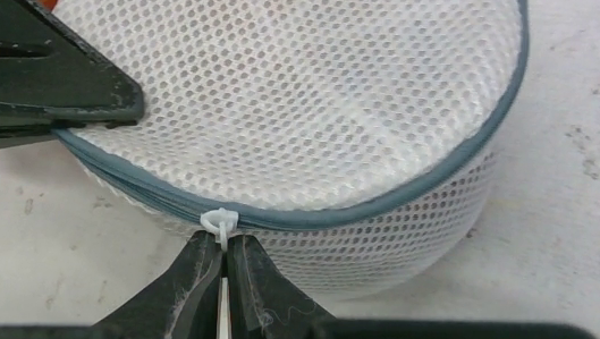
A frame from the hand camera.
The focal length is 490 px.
- larger camera distance the point at (267, 17) or the point at (571, 132): The point at (571, 132)
- estimated 3D distance, the point at (571, 132) to the point at (337, 9): 158 mm
- the point at (337, 9) observed depth: 174 mm
- the point at (559, 239) observed depth: 248 mm
- the point at (65, 244) camera range: 300 mm
